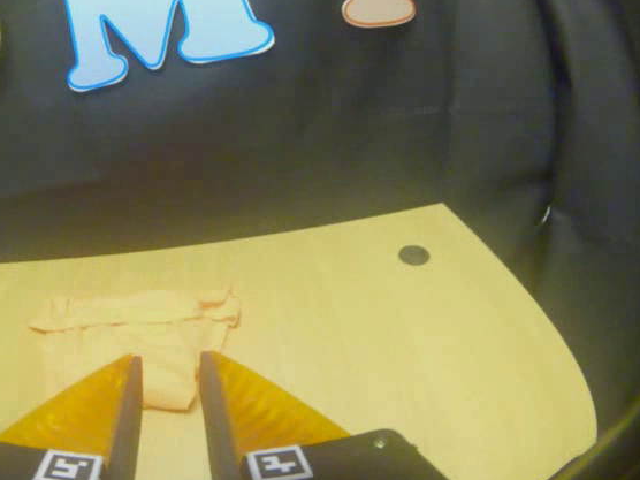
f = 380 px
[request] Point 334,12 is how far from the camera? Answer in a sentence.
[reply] Measured from the camera, point 334,12 is 51.1 centimetres away.
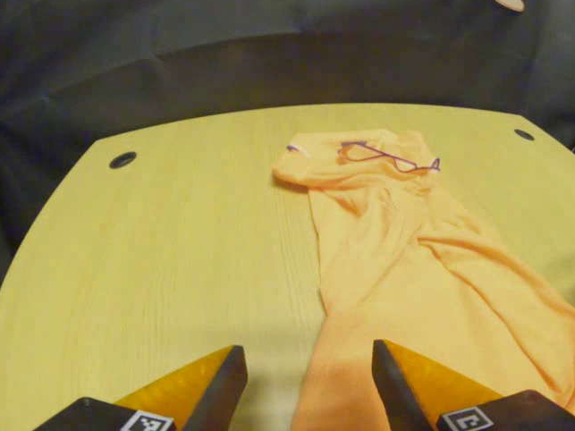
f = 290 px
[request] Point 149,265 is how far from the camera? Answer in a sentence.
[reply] Measured from the camera, point 149,265 is 27.1 centimetres away.
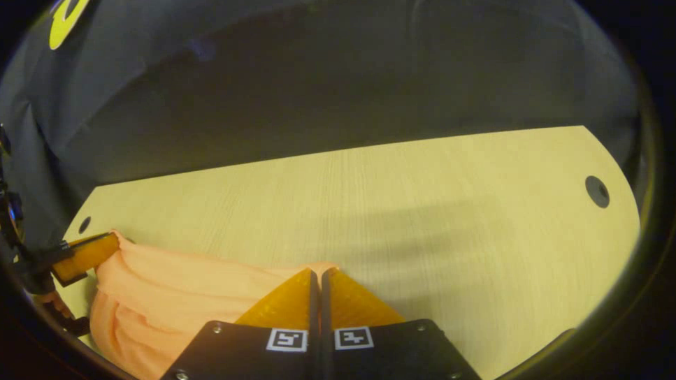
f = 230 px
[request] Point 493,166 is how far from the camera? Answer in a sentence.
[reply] Measured from the camera, point 493,166 is 18.6 centimetres away.
